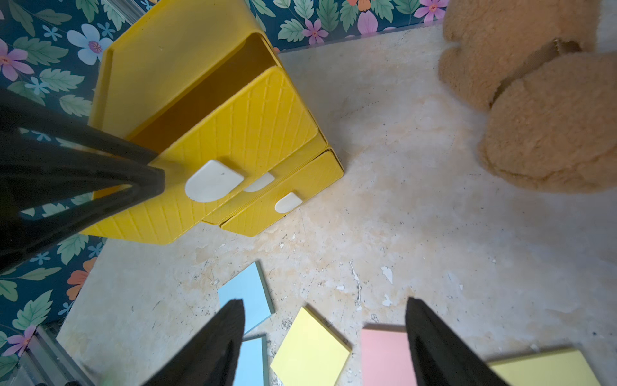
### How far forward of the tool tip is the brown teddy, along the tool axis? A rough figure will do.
182 mm

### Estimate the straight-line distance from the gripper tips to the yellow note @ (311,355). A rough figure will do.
221 mm

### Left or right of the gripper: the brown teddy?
Right

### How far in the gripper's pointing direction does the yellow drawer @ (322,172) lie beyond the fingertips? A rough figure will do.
216 mm

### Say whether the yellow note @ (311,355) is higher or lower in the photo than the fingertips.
Lower

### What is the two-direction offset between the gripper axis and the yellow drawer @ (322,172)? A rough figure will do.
Right by 4 mm, down by 28 mm

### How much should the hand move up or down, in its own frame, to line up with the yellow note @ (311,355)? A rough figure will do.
Down by 202 mm

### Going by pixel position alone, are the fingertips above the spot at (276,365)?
Yes

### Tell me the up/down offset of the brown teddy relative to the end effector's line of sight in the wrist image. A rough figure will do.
Up by 92 mm

